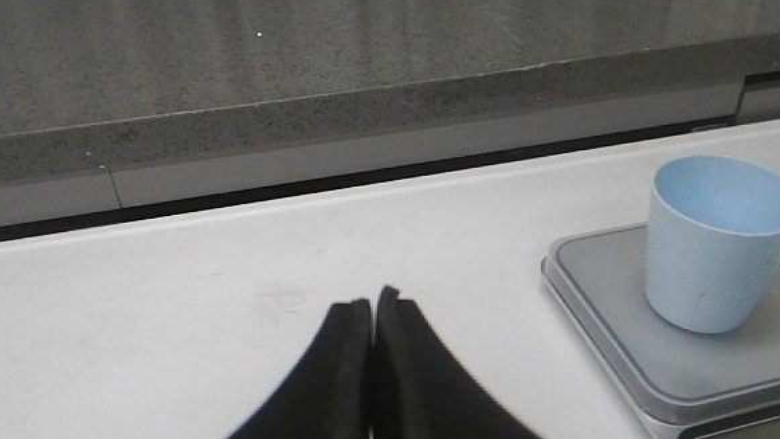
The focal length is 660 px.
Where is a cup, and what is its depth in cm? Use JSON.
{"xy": [717, 261], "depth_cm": 34.5}
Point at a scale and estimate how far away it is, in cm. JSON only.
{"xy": [714, 396], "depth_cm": 34.7}
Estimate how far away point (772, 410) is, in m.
0.355
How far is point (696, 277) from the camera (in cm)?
35.8
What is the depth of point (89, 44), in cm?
64.9
